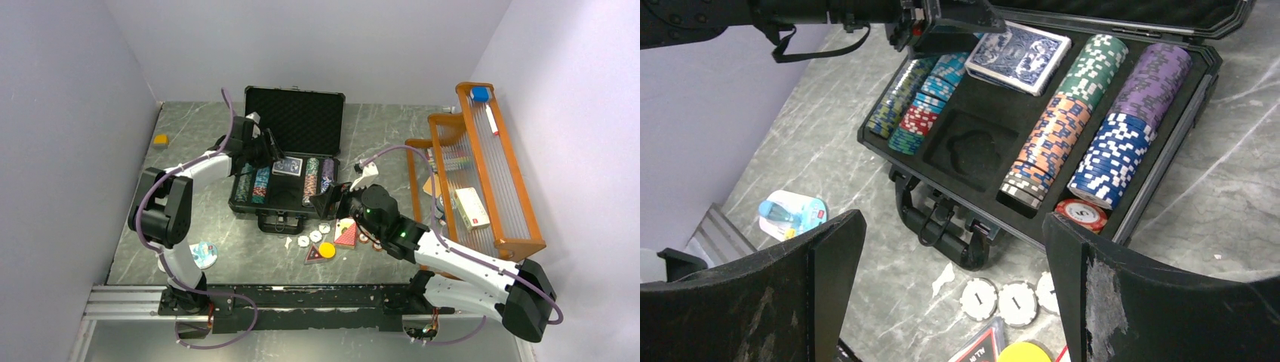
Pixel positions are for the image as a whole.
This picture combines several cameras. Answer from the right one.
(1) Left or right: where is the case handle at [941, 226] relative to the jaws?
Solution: Left.
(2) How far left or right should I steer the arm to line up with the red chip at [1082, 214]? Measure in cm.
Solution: Right 9.8cm.
